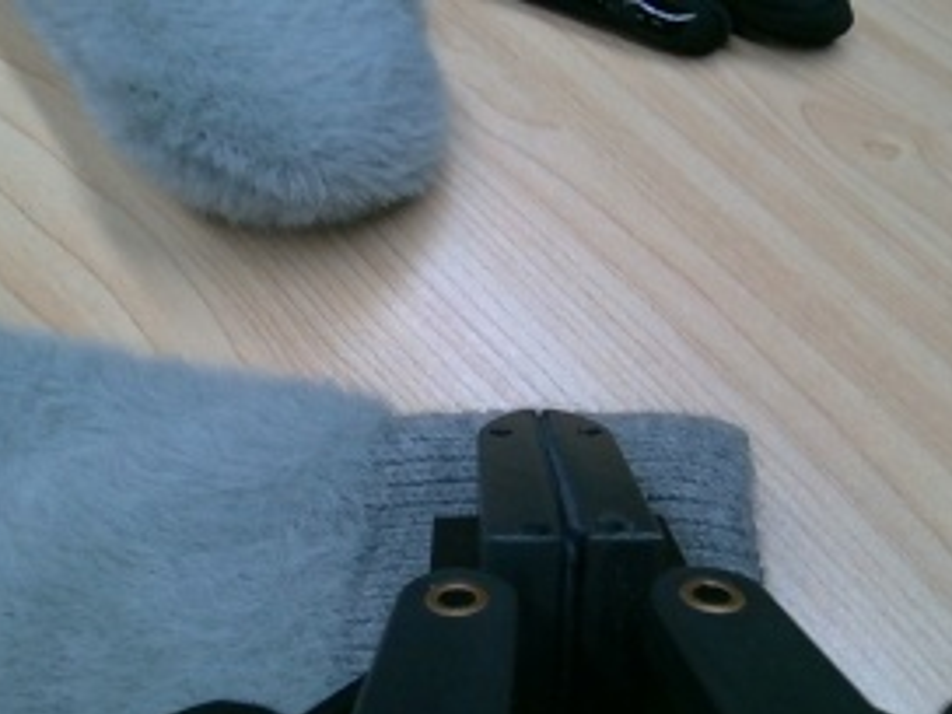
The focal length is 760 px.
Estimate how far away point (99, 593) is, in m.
0.108
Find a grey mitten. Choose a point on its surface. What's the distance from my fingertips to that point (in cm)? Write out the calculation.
Where the fingertips would meet: pixel (534, 464), depth ≈ 11.2 cm
Grey mitten: pixel (267, 99), depth ≈ 16.5 cm
Forward = object depth - fingertip depth = 16.5 - 11.2 = 5.3 cm
Right of the fingertips ≈ -5.4 cm
Down from the fingertips ≈ -7.6 cm
Straight-line distance = √(forward² + right² + down²) = √(5.3² + (-5.4)² + (-7.6)²) = 10.7 cm
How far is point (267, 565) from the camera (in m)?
0.111
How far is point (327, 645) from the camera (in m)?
0.100
